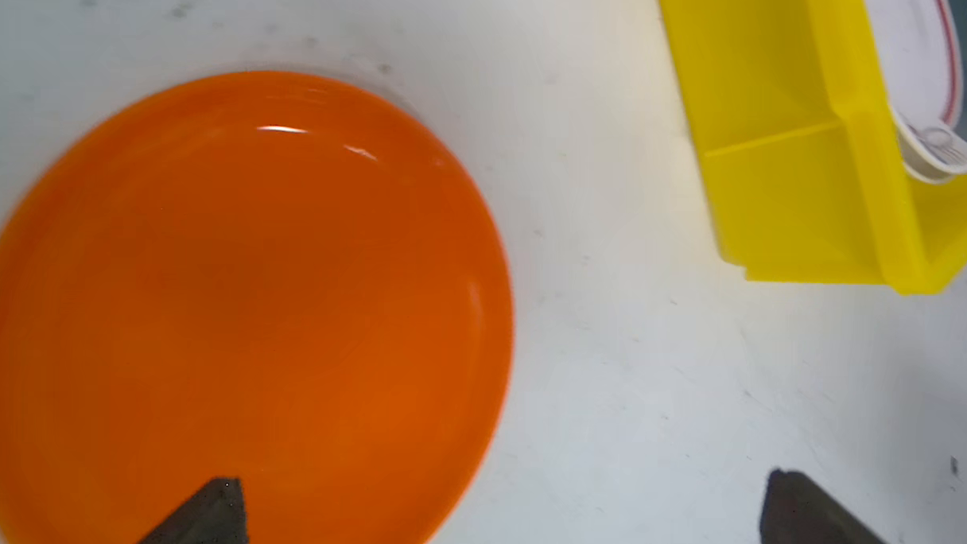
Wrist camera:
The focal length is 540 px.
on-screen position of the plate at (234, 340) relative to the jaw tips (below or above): Above.
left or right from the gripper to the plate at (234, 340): Left.
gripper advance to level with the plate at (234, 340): 6.7 centimetres.
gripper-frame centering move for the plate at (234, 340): Left 8.1 centimetres / down 2.1 centimetres.
